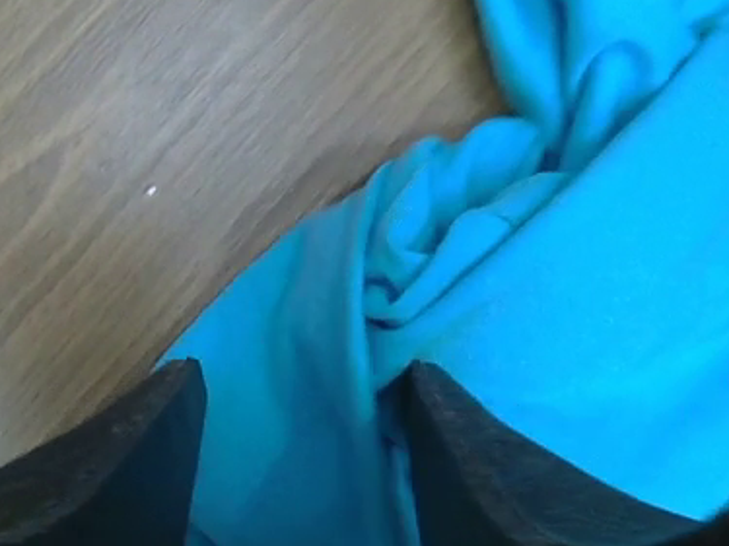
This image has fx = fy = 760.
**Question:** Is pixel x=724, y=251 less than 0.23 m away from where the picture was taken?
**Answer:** Yes.

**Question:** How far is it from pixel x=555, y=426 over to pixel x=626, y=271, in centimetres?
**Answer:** It's about 3.7 cm.

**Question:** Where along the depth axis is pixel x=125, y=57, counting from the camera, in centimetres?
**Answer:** 15.9 cm or so.

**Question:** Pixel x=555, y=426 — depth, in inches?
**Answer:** 6.2 in, roughly.

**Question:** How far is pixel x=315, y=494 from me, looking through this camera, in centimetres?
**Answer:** 14.1 cm.

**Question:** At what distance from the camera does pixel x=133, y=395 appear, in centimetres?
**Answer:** It's 11.8 cm away.

